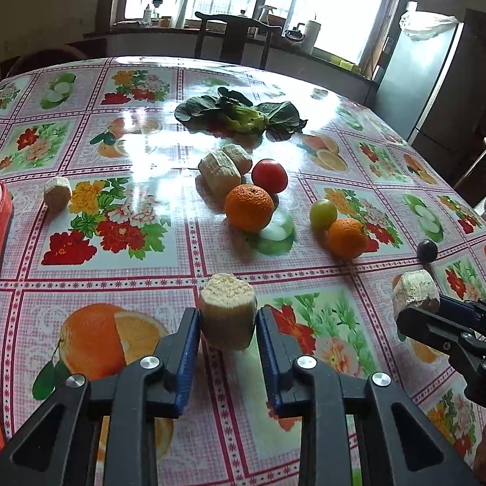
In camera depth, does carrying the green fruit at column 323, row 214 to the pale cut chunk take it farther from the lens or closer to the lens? Closer
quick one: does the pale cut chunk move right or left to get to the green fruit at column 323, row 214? Right
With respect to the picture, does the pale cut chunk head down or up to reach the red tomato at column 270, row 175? Up
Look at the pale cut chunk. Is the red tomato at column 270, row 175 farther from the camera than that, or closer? Farther
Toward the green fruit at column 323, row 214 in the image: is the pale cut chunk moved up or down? Up
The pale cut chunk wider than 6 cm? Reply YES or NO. NO
